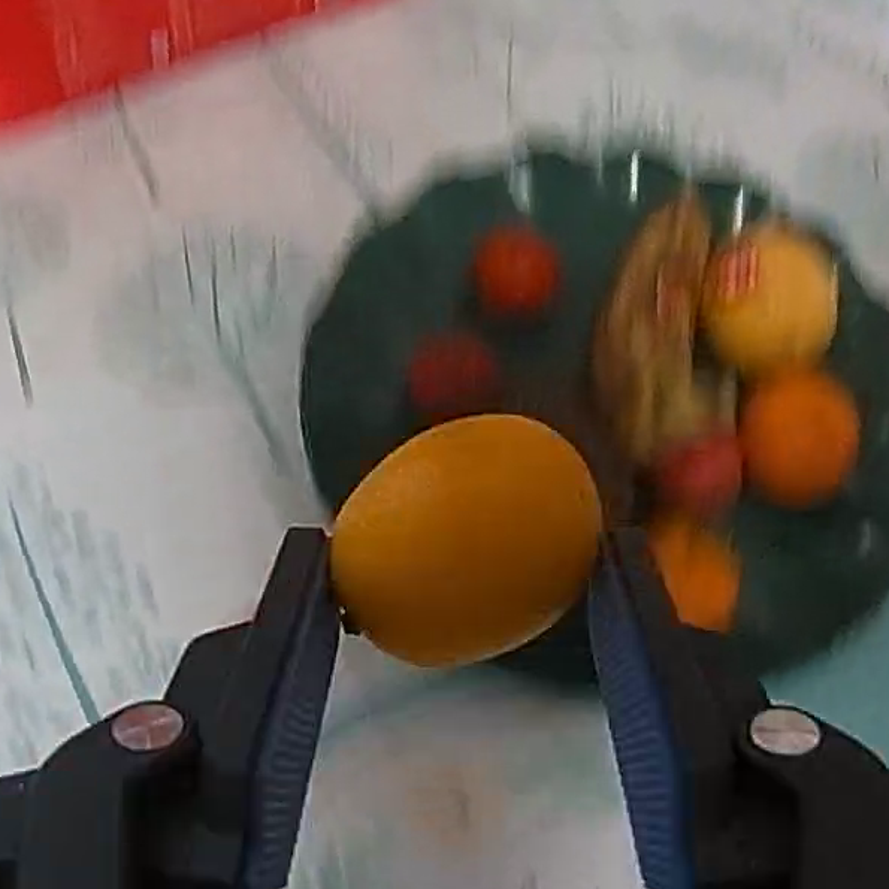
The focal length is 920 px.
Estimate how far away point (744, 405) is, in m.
0.321
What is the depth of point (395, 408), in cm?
32.8
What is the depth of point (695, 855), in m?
0.067
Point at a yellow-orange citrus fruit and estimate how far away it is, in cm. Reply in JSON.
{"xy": [468, 543], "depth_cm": 10.8}
